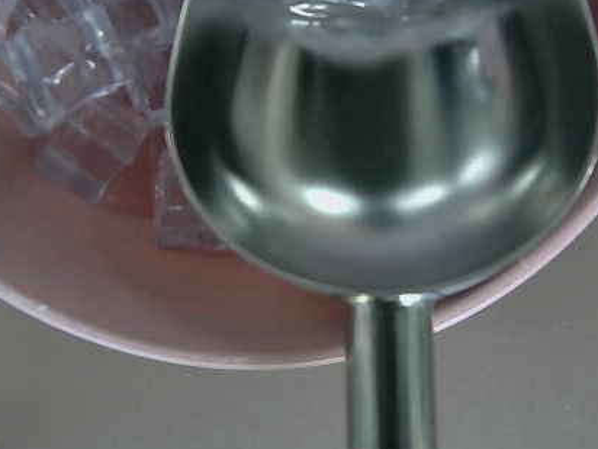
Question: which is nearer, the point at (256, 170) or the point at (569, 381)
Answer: the point at (256, 170)

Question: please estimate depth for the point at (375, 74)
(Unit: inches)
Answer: 6.7 in

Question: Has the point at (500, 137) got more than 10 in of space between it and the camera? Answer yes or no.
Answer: no

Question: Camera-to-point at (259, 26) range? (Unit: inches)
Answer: 7.0 in

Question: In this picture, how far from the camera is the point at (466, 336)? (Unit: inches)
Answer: 10.0 in

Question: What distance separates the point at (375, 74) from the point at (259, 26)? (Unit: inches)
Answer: 1.4 in

